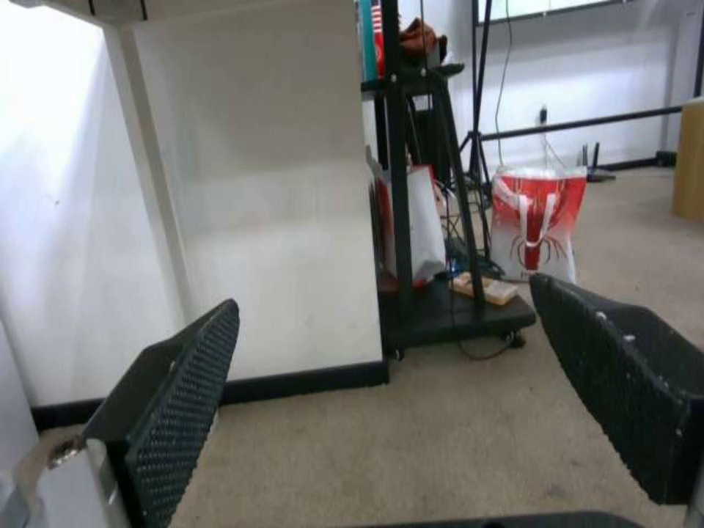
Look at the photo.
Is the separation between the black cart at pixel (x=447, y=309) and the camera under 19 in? no
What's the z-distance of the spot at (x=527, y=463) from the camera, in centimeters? 68.5 cm
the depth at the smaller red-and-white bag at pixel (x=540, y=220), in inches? 49.6 in
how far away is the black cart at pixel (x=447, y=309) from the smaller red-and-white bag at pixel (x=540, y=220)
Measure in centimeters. 47.6 cm
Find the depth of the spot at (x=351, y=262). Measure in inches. 34.2 in
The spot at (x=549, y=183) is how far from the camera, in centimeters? 125.3 cm
